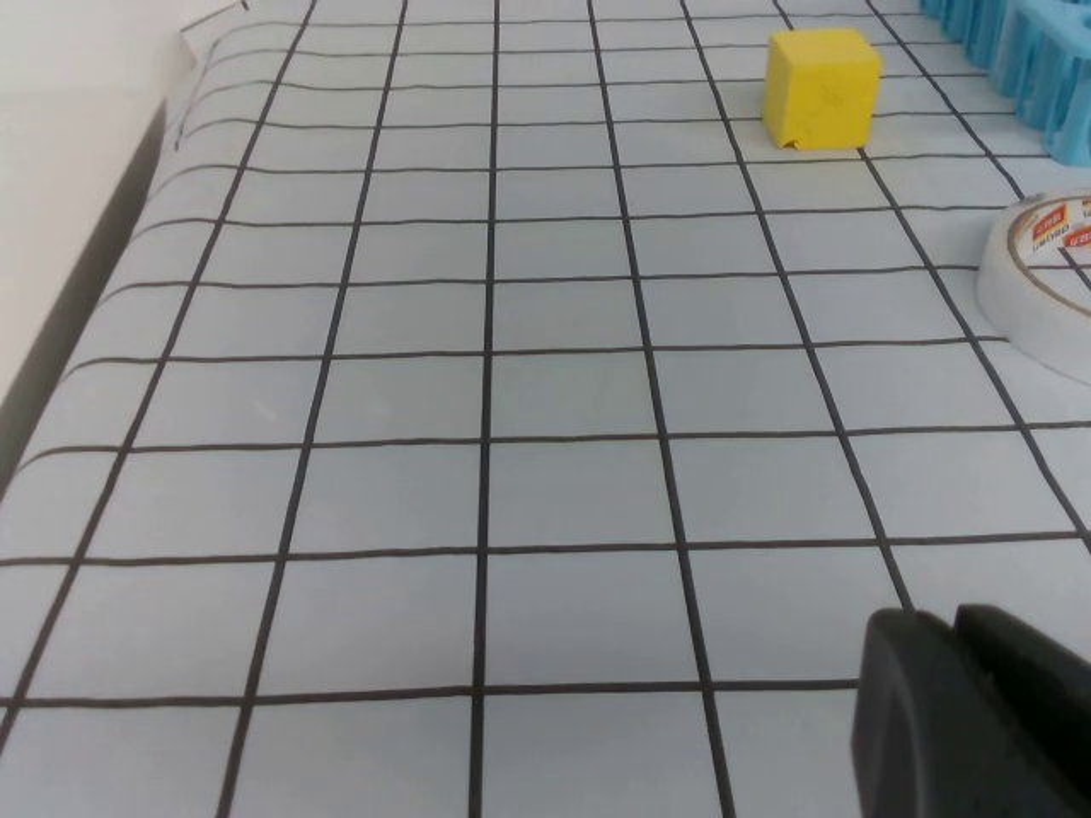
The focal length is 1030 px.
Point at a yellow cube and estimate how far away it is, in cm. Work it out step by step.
Pixel: (819, 84)
Opposite edges: (764, 88), (877, 88)
Span in pixels = 877 - 764 = 113 px
Real span ~ 4.6 cm
Depth = focal length * real span / span in pixels = 1030 * 4.6 / 113 = 41.9 cm
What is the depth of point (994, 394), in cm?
30.2
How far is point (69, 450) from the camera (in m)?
0.288
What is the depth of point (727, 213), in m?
0.389
